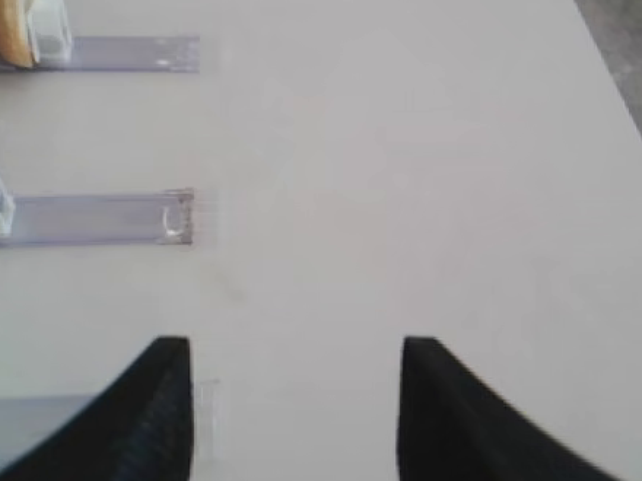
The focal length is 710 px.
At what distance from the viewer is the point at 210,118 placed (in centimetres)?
46.2

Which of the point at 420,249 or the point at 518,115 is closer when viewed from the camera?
the point at 420,249

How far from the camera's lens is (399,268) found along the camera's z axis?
39.9 centimetres

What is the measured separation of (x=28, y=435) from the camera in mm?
326

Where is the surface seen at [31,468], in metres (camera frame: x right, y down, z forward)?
(-0.031, 0.025, 0.077)

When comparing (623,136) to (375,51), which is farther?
(375,51)

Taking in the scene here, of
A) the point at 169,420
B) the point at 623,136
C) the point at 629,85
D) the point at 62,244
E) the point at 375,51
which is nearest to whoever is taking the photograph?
the point at 169,420

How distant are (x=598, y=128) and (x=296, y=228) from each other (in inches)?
8.57

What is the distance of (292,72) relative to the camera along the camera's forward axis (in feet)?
1.627

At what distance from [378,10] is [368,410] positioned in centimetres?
32.7

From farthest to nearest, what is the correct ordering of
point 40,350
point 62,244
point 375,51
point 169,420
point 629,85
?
point 629,85, point 375,51, point 62,244, point 40,350, point 169,420

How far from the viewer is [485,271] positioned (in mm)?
401

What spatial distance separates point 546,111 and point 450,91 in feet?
0.213

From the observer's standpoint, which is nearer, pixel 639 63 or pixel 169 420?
pixel 169 420

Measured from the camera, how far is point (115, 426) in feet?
0.284

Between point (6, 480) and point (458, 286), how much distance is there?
0.338 meters

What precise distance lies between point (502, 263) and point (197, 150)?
0.196 m

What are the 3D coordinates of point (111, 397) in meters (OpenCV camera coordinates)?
(-0.028, 0.021, 0.094)

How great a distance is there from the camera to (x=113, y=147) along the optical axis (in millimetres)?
441

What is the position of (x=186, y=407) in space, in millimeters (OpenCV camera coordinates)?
(-22, 27, 114)

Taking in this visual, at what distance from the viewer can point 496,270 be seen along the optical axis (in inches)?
15.85

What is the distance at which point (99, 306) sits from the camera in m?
0.371

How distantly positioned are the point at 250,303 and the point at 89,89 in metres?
0.202
